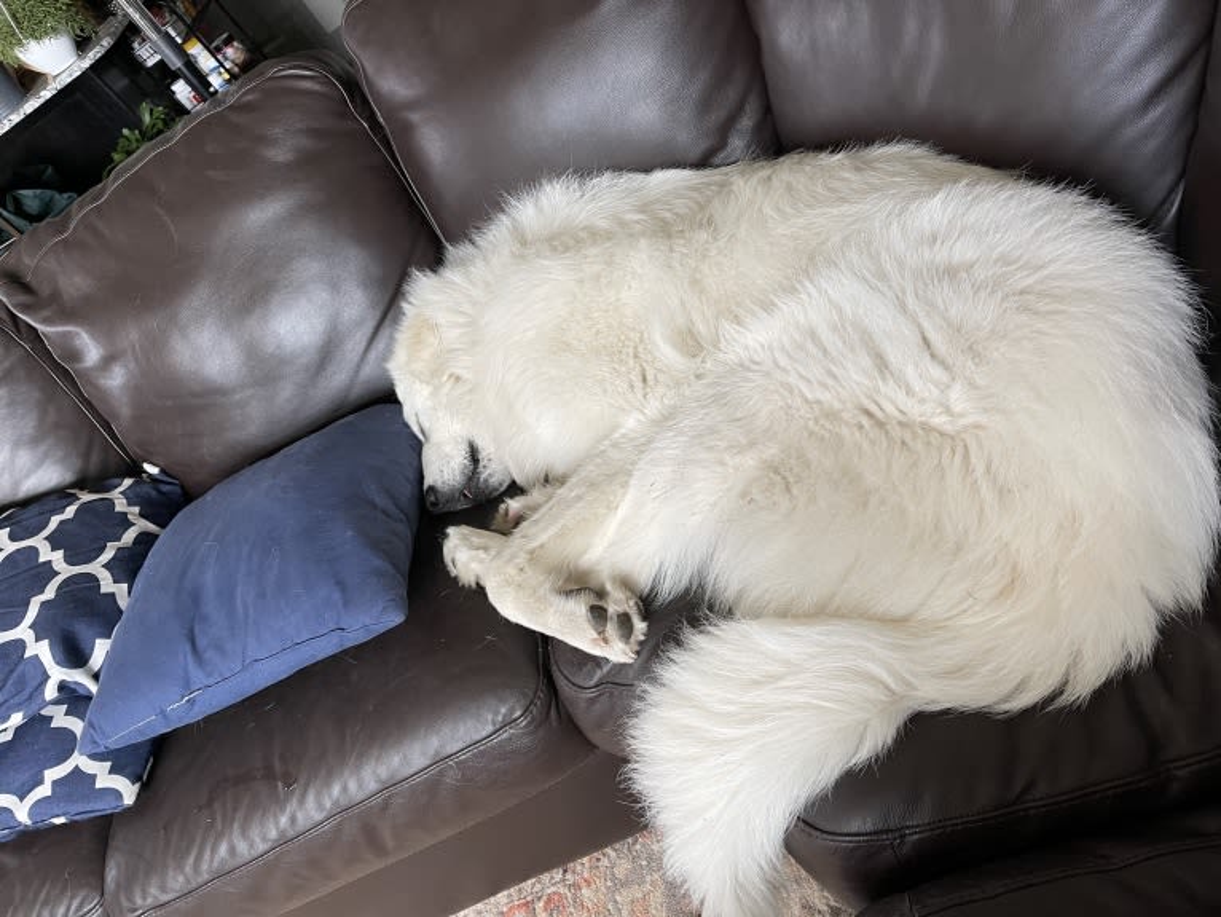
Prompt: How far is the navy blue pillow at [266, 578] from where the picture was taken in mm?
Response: 1042 mm

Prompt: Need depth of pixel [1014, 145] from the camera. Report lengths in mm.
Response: 1057 mm

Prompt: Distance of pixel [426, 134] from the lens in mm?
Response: 1238 mm

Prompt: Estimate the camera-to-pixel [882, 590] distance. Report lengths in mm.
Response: 891 mm

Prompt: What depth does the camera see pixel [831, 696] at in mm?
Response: 810 mm

